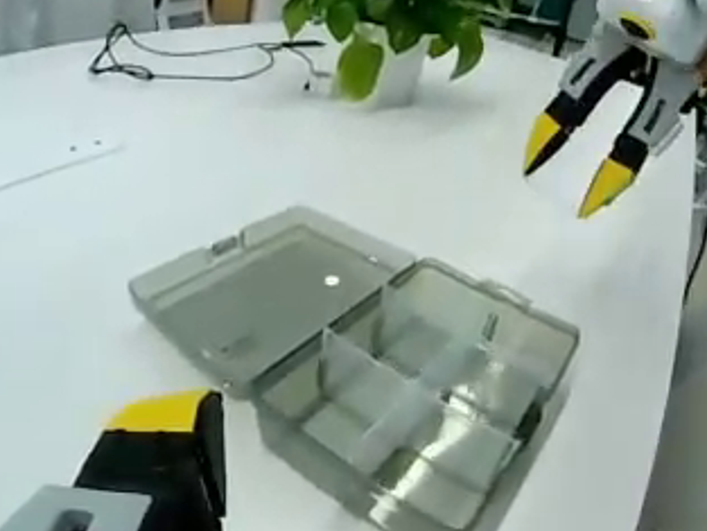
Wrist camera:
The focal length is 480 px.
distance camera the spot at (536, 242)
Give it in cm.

44.3 cm

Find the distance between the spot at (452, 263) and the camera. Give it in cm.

40.1 cm

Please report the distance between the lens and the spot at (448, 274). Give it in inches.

12.3 in

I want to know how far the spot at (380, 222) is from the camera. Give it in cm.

44.3 cm

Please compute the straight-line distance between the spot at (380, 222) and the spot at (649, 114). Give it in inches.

10.1 in

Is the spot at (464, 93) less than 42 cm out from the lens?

No

